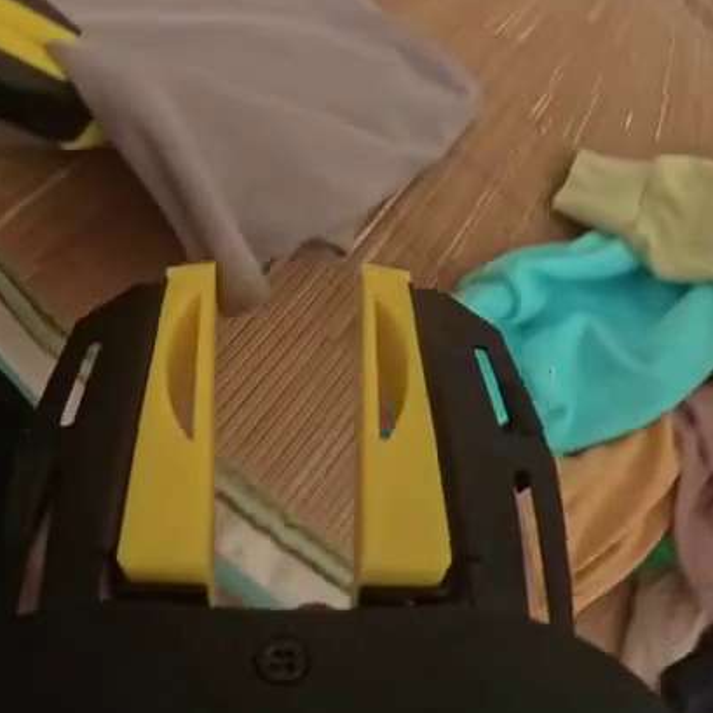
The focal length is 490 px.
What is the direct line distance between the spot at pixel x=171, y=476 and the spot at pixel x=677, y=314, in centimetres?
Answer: around 33.6 cm
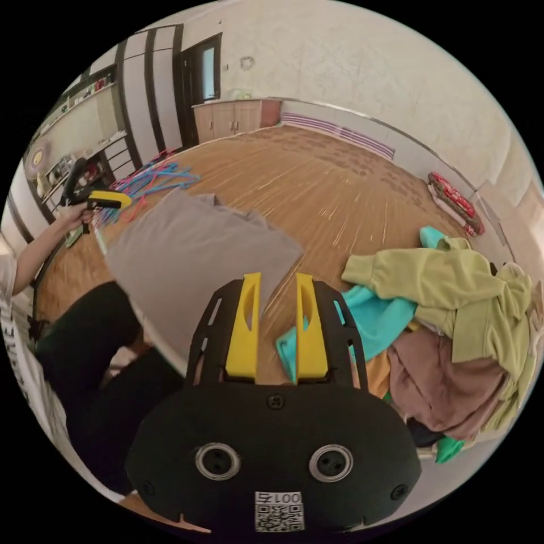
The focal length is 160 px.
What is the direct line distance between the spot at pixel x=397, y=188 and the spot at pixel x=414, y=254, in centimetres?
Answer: around 81.1 cm
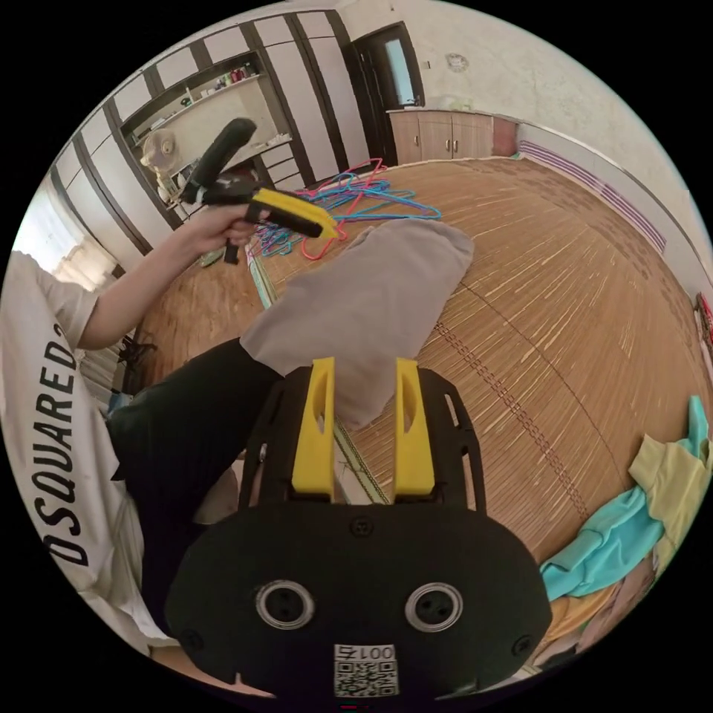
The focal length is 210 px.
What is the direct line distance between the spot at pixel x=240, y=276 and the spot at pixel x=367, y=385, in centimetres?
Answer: around 187.4 cm
